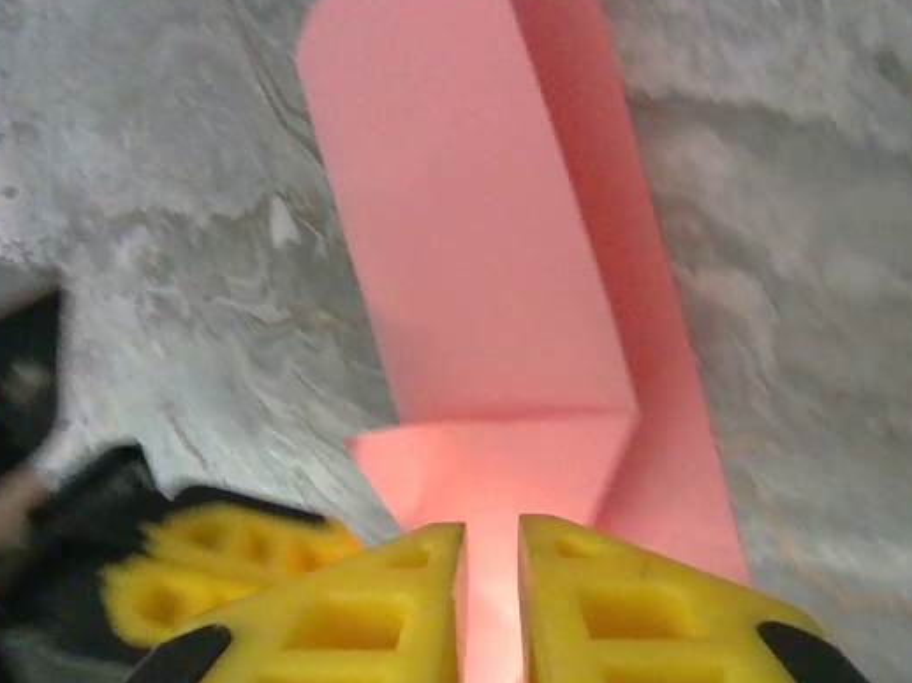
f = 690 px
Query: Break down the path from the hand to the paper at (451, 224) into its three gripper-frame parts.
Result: Left 9 millimeters, then up 17 millimeters, then forward 85 millimeters
